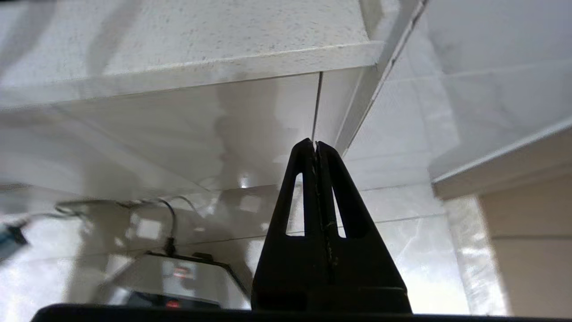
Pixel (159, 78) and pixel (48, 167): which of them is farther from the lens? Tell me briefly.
Comparing pixel (48, 167) and pixel (159, 78), the more distant object is pixel (48, 167).
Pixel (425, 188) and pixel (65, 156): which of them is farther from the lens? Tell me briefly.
Comparing pixel (65, 156) and pixel (425, 188), the more distant object is pixel (425, 188).
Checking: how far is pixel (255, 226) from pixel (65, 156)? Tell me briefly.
Taking depth into account, pixel (255, 226) and pixel (65, 156) are 64.4 centimeters apart.
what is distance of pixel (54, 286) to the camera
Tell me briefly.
From the viewpoint of this photo, pixel (54, 286) is 106.1 centimeters away.
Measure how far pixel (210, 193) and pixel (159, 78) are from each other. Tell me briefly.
The distance from pixel (210, 193) to pixel (159, 78) is 79.4 centimeters.
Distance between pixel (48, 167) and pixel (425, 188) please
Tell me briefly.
In the real scene, pixel (48, 167) and pixel (425, 188) are separated by 107.8 centimeters, point to point.
